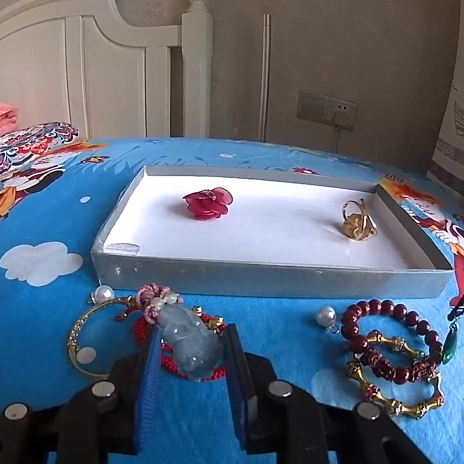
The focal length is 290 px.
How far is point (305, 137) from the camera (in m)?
0.78
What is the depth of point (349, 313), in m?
0.17
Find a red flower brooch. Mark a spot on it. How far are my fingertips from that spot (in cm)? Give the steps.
Where the fingertips would meet: at (192, 338), depth ≈ 13.1 cm
Red flower brooch: at (207, 204), depth ≈ 27.1 cm
Ahead = object depth - fingertip depth = 27.1 - 13.1 = 14.0 cm
Right of the fingertips ≈ 1.4 cm
Down from the fingertips ≈ -8.9 cm
Straight-line distance = √(ahead² + right² + down²) = √(14.0² + 1.4² + (-8.9)²) = 16.6 cm
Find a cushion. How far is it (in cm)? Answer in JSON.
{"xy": [18, 152], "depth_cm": 60.6}
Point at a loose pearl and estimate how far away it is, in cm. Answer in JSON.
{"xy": [326, 316], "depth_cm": 17.7}
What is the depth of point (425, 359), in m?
0.14
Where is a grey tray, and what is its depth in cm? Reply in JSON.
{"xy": [265, 280], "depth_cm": 19.4}
